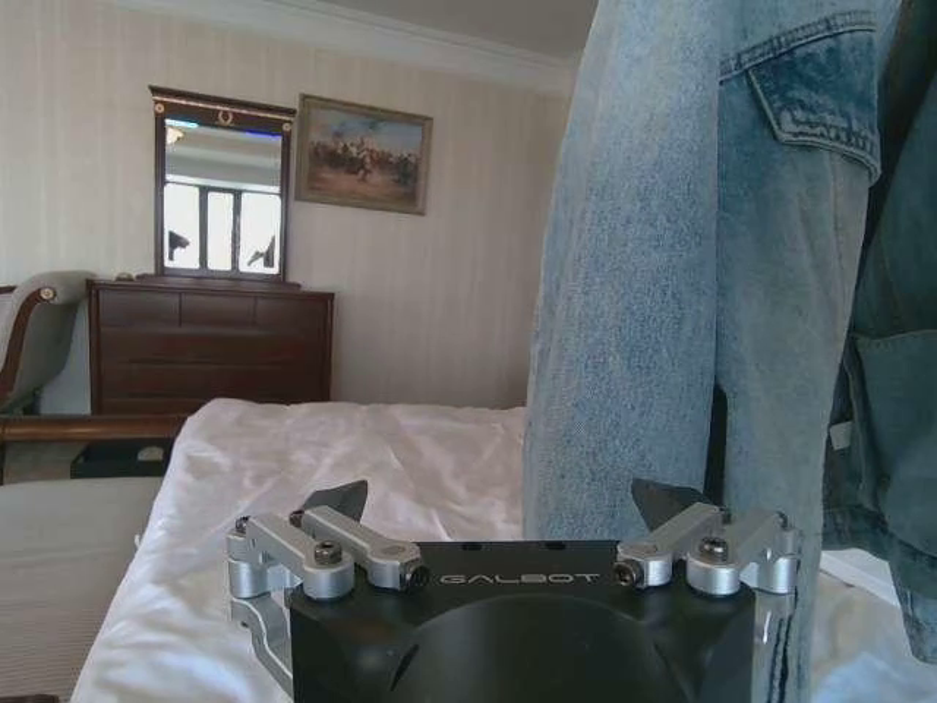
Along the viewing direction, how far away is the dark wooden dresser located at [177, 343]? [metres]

The dark wooden dresser located at [177, 343] sits about 2.917 metres away.

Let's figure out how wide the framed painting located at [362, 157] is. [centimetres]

It measures about 78.1 centimetres.

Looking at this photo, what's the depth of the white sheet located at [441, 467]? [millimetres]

1274 millimetres.

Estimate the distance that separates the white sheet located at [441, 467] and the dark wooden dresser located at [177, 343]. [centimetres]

Close to 219.9 centimetres.

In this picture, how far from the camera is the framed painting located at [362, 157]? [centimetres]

Estimated at 345.7 centimetres.

